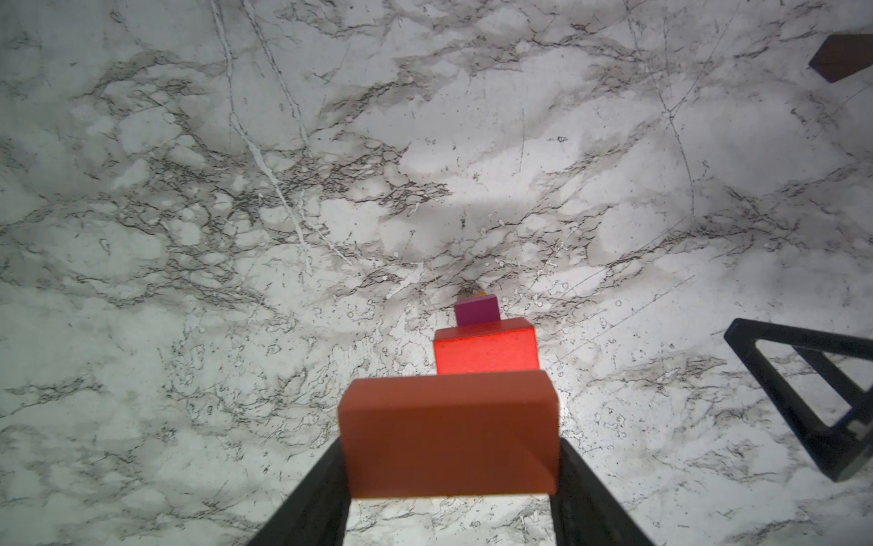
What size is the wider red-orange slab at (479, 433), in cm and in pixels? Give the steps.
Real span ≈ 5.9 cm
Edges: (340, 436), (558, 432)
Apparent span = sqrt((558 - 340)^2 + (436 - 432)^2) = 218 px
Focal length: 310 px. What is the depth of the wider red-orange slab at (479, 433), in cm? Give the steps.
Distance from the camera = focal length * real span / apparent span = 310 * 5.9 / 218 = 8.4 cm
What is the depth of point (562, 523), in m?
0.083
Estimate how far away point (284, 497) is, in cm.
31.3
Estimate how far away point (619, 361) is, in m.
0.298
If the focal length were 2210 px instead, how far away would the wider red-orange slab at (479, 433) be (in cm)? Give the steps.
Distance from the camera = focal length * real span / apparent span = 2210 * 5.9 / 218 = 59.8 cm
